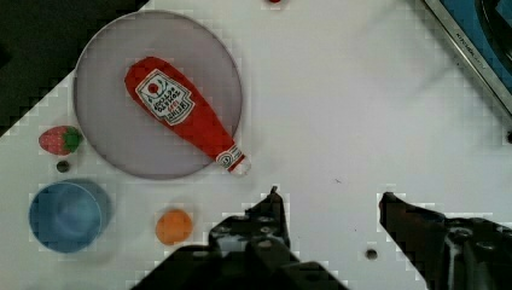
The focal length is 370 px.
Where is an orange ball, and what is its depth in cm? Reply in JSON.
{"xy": [173, 227], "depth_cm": 52.2}
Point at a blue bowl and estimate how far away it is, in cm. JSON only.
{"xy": [65, 214], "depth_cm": 53.3}
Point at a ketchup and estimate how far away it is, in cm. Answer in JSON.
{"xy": [180, 111], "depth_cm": 48.7}
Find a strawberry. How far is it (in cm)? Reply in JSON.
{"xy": [58, 140], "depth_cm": 50.9}
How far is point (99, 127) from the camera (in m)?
0.535
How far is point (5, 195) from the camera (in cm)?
54.0
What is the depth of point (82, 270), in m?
0.538
